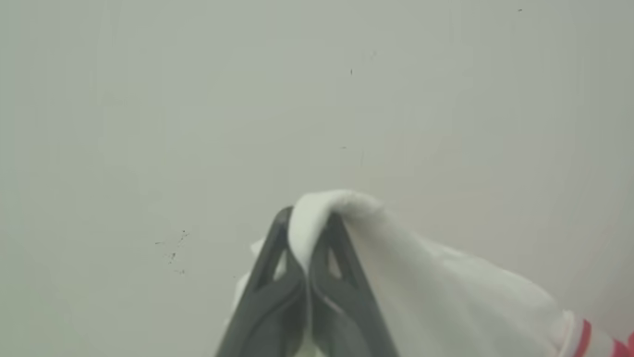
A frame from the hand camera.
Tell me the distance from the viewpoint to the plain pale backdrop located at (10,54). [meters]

0.344 m.

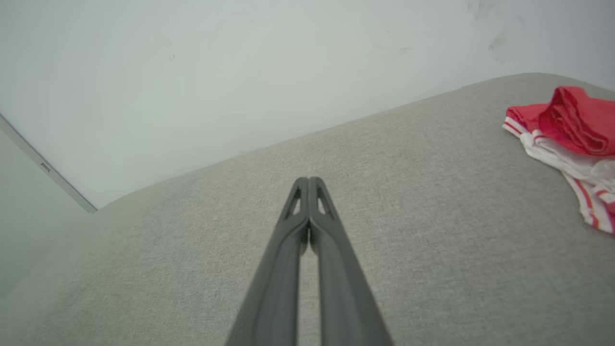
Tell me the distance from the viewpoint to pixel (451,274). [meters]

0.174 m.

